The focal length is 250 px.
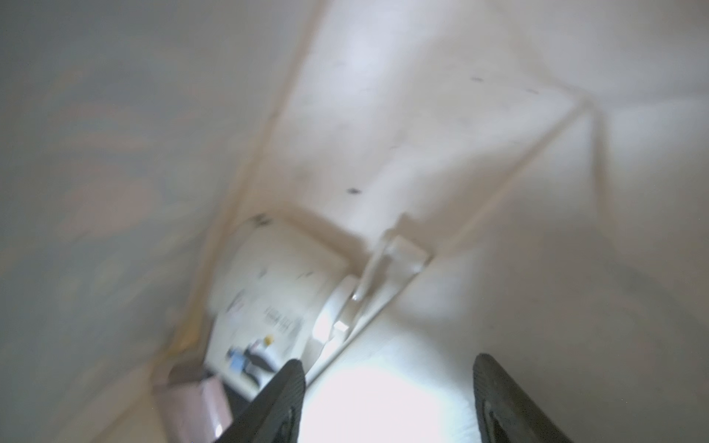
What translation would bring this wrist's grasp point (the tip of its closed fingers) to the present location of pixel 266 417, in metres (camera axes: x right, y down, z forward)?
(-0.026, 0.000, -0.026)

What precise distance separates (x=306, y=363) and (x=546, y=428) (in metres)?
0.090

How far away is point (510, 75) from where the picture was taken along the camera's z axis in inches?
4.16

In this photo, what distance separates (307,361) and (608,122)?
147mm

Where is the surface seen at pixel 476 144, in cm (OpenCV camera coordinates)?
(5.3, -3.3, 11.1)

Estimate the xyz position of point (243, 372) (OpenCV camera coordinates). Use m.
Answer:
(-0.056, 0.067, 0.120)

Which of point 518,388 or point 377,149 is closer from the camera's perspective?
point 518,388

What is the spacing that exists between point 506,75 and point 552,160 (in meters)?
0.040

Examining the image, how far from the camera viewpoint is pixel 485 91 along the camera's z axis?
0.111m

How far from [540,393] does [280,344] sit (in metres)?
0.105

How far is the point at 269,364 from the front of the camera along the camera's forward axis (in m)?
0.116

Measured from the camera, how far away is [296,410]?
0.090 meters

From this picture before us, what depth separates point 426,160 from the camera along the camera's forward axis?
119mm

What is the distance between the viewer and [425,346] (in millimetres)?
116

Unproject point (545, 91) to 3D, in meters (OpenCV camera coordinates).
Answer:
(0.074, -0.049, 0.098)

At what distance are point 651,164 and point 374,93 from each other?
109 mm

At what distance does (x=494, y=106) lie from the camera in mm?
108

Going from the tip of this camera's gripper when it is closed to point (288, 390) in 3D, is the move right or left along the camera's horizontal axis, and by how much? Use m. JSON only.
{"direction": "left", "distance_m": 0.024}

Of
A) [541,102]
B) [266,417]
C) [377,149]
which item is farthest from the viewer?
[377,149]

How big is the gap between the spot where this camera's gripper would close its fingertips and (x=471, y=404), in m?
0.051

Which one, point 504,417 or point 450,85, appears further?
point 450,85

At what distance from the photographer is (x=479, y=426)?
91 mm

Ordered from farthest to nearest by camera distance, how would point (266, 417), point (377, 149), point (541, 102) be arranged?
point (377, 149), point (541, 102), point (266, 417)

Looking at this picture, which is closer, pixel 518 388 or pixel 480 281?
pixel 518 388

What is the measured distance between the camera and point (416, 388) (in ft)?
0.380

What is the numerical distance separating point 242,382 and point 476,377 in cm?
10.6

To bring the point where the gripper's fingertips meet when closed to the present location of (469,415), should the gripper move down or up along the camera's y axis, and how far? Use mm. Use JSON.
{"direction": "down", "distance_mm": 24}
